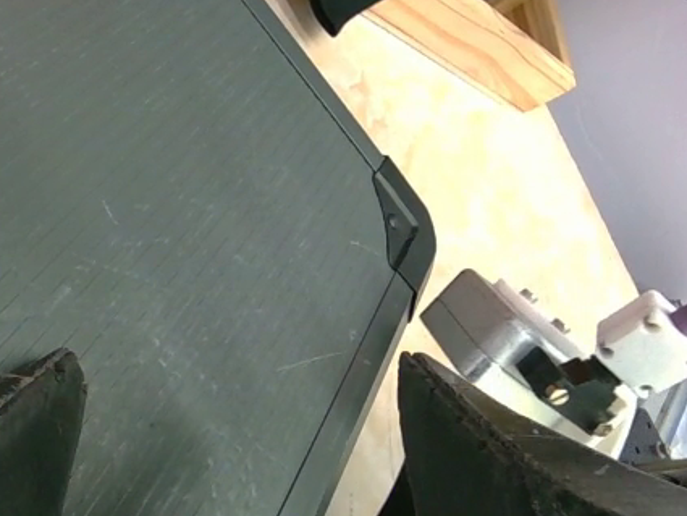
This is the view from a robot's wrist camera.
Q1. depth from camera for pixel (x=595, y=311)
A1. 0.604 metres

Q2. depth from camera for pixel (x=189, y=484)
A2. 0.159 metres

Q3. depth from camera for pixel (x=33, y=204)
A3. 0.152 metres

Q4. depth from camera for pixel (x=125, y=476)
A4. 0.148 metres

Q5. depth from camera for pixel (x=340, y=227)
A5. 0.238 metres

